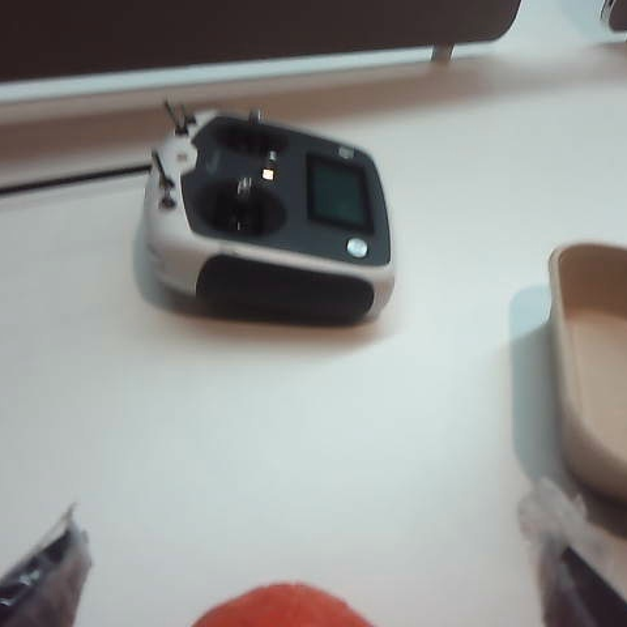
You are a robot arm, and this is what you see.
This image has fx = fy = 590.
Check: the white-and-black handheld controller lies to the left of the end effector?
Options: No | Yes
Yes
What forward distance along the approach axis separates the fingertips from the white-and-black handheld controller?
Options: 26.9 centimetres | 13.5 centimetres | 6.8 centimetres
26.9 centimetres
